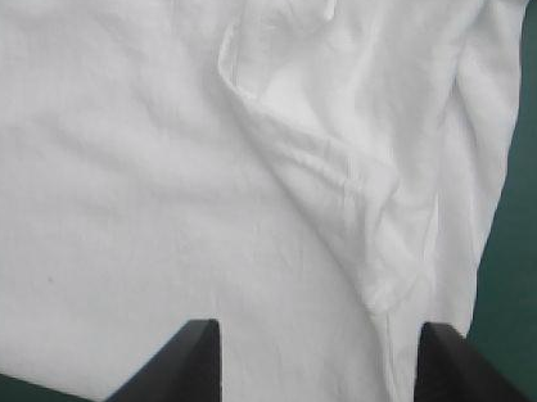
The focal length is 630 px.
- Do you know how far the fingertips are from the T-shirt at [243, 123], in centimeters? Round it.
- 19 cm from the fingertips.
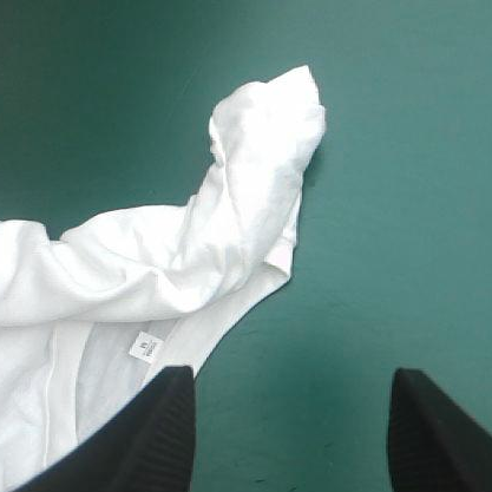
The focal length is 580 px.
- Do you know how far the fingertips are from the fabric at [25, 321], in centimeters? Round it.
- 27 cm from the fingertips.
